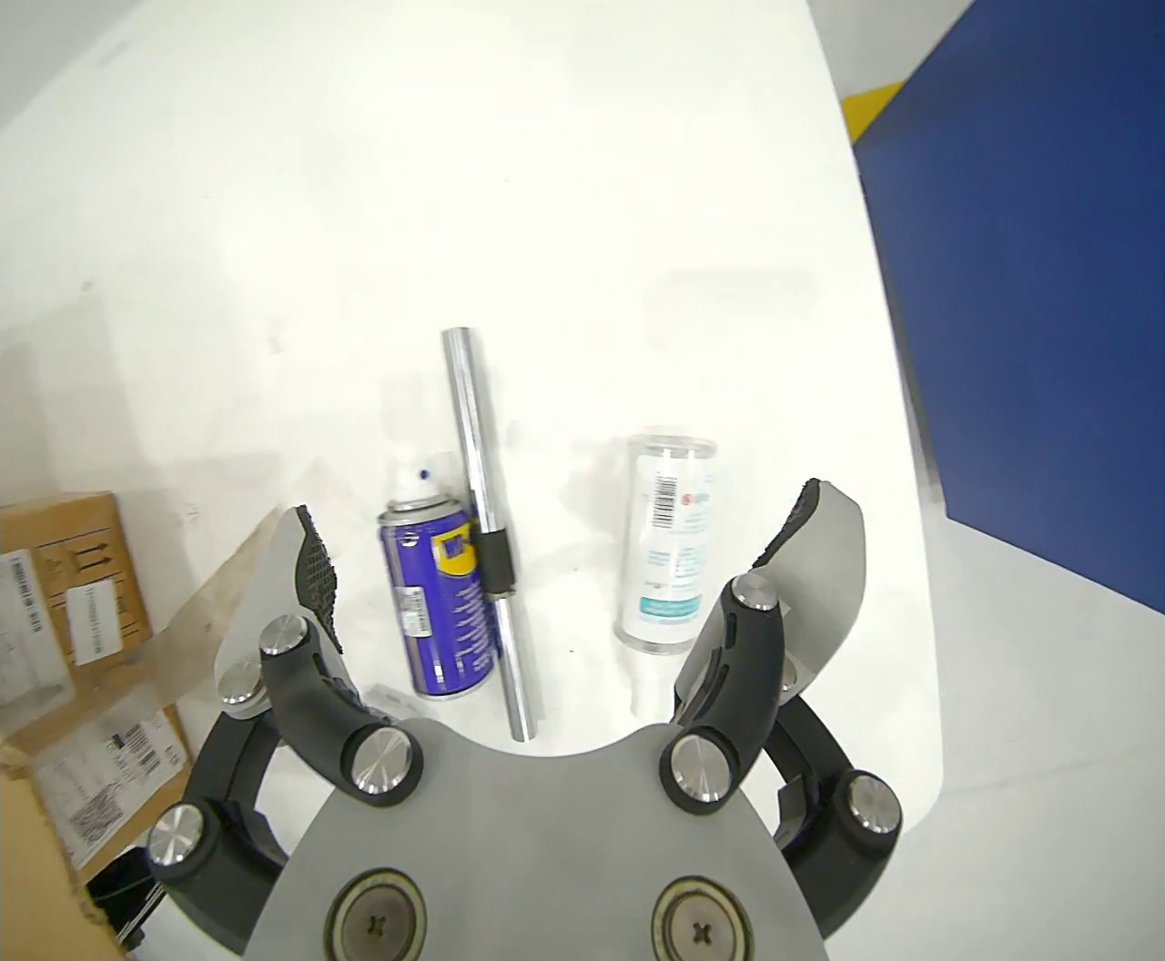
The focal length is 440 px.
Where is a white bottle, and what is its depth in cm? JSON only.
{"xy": [669, 501], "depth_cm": 18.0}
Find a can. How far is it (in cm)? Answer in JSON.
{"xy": [430, 559], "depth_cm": 20.6}
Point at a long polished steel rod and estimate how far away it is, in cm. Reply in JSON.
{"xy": [471, 405], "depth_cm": 21.8}
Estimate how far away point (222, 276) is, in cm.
24.9
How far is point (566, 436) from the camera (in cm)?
22.4
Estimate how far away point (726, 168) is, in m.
0.187
